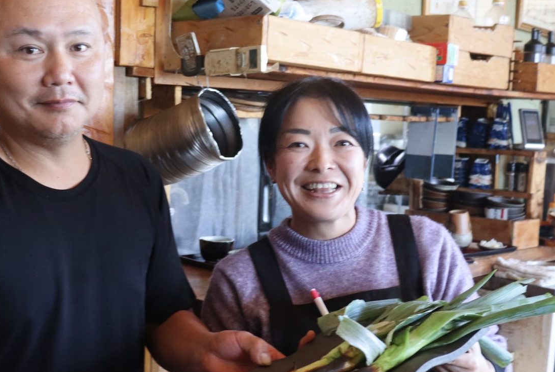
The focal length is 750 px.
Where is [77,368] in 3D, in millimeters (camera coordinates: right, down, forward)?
(-369, 337, 1347)

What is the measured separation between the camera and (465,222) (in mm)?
3754

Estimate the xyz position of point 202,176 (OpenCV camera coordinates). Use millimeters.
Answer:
(-306, -40, 3040)

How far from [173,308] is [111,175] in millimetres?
308

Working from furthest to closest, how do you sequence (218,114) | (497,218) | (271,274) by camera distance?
(497,218) > (218,114) > (271,274)

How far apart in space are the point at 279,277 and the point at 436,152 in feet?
8.67

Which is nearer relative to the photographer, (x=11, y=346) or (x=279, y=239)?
(x=11, y=346)

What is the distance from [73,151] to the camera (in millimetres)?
1401

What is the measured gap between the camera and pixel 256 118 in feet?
10.3

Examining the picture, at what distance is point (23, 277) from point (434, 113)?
307 cm

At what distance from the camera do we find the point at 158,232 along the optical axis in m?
1.52

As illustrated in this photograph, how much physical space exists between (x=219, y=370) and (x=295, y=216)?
421 millimetres

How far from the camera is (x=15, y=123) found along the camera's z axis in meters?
1.32

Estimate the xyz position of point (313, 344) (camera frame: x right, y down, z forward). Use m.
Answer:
(0.06, 0.28, 1.32)

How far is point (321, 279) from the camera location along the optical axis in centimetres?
160

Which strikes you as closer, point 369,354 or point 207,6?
point 369,354

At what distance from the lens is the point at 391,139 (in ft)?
13.3

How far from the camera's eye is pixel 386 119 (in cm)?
381

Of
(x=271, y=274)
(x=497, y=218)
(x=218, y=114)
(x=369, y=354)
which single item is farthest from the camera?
(x=497, y=218)

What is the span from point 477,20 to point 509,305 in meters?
3.44

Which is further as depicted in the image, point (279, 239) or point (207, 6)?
point (207, 6)

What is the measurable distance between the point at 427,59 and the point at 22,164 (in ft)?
7.23

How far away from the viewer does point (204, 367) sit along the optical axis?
1402 mm
